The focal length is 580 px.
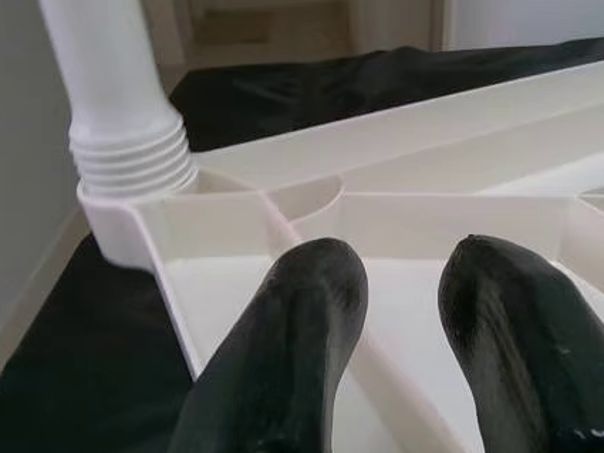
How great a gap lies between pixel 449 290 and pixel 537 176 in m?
0.182

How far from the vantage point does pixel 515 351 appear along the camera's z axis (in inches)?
2.63

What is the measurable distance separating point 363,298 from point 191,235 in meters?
0.154

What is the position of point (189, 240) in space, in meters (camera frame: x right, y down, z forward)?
(-0.045, 0.006, 0.241)

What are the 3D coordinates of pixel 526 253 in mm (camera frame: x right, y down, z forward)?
(33, 4, 82)

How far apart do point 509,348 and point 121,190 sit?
0.682 ft

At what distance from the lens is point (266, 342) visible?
68 millimetres

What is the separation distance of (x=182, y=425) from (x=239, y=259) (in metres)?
0.174

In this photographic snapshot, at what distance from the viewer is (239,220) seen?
9.25 inches

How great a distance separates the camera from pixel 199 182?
10.28 inches

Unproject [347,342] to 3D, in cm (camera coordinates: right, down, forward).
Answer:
(0.7, 1.7, 8.5)

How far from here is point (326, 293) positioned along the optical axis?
0.080 meters

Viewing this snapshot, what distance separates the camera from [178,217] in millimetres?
239

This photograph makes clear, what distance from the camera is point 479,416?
82 mm

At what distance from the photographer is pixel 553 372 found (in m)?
0.060

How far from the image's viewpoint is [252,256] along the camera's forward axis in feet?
0.783
